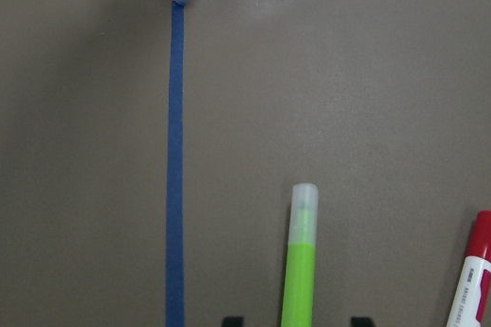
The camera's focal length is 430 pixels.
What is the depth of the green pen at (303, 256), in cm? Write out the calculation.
Actual size ≈ 1.5 cm
Endpoints: (286, 256), (314, 257)
Size in the image = sqrt((314 - 286)^2 + (257 - 256)^2) = 28 px
Distance from the camera = focal length * actual size / size in the image = 430 * 1.5 / 28 = 23.0 cm
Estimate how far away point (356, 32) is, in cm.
35.7
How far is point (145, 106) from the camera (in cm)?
31.2
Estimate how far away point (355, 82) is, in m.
0.327
